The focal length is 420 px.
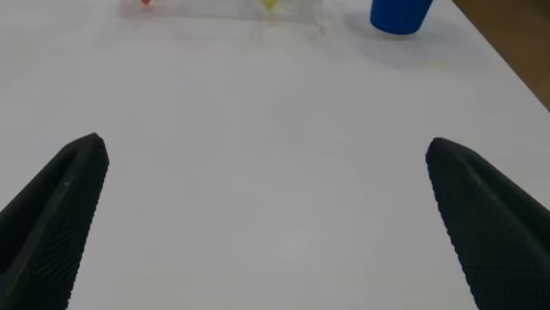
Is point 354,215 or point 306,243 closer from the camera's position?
point 306,243

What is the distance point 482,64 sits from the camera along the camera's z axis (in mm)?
485

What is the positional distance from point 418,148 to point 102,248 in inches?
10.42

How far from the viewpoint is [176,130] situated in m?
0.351

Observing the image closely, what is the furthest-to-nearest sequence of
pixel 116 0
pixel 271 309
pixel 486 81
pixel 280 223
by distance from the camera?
pixel 116 0, pixel 486 81, pixel 280 223, pixel 271 309

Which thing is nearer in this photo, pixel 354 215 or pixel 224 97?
pixel 354 215

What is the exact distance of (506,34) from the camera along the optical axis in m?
2.312

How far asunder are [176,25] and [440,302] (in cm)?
40.0

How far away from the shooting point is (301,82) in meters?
0.424

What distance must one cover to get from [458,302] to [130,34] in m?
0.412

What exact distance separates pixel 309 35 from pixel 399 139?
19.2 cm

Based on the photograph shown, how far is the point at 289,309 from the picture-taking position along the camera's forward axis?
24.6 centimetres

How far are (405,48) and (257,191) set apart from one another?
0.289 meters

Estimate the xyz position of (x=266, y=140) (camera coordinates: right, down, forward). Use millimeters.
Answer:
(-8, -12, 355)

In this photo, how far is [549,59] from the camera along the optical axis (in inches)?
84.12

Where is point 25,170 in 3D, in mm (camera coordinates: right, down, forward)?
(-190, 12, 299)

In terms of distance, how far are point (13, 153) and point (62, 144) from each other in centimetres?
3.7

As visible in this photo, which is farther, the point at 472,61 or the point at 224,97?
the point at 472,61

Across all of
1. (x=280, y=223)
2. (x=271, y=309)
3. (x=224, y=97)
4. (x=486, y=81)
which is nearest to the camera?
(x=271, y=309)

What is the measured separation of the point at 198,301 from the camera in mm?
241

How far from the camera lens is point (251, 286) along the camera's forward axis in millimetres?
253

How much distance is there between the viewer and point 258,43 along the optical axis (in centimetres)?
47.7

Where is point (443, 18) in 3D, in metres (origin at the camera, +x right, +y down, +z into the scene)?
(0.217, -0.176, 0.565)
